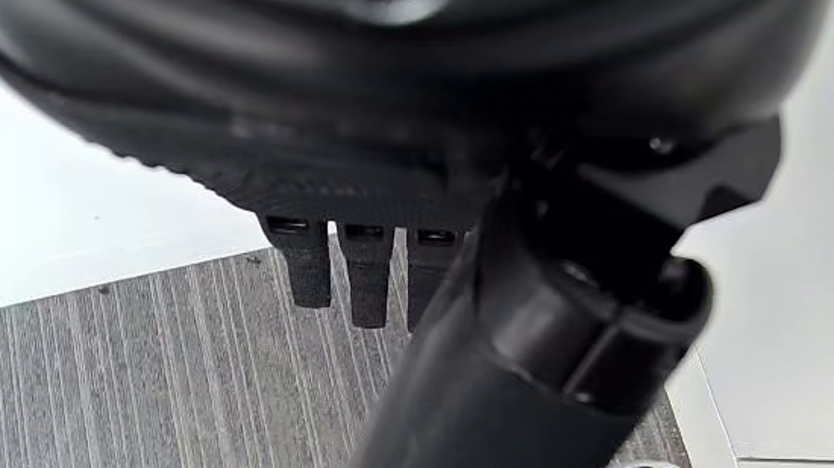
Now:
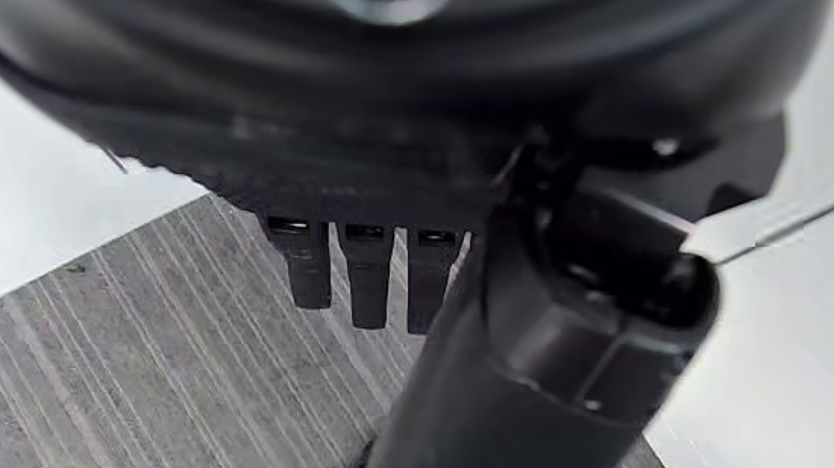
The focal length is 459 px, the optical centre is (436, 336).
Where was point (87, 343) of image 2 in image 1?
[239, 323]
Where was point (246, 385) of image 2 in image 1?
[357, 404]
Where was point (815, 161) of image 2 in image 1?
out of view
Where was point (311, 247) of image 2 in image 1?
on the gripper
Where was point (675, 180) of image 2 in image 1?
on the gripper
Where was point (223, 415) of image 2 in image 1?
[329, 425]
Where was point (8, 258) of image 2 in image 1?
[202, 234]
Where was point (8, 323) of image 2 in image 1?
[183, 287]
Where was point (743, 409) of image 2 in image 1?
out of view
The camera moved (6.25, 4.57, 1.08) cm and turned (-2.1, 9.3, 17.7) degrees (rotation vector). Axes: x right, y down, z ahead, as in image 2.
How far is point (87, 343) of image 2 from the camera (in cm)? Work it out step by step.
Same point in image 1: (239, 323)
Lens distortion: small
Without the rotation = (239, 323) rotated by (2.1, -9.3, -17.7) degrees = (148, 383)
Disparity in x = 148 - 87 = 61 px
Pixels from centre = 148 - 436 = -288 px
Depth = (focal length · move right - pixels from centre · move ahead) / disparity = (459 · 6.25 - (-288) · 1.08) / 61 = (2868.75 - (-311.04)) / 61 = 3179.79 / 61 = 52.1 cm
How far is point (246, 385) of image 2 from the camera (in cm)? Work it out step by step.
Same point in image 1: (357, 404)
Lens distortion: small
Without the rotation = (357, 404) rotated by (2.1, -9.3, -17.7) degrees = (302, 422)
Disparity in x = 302 - 246 = 56 px
Pixels from centre = 302 - 436 = -134 px
Depth = (focal length · move right - pixels from centre · move ahead) / disparity = (459 · 6.25 - (-134) · 1.08) / 56 = (2868.75 - (-144.72)) / 56 = 3013.47 / 56 = 53.8 cm
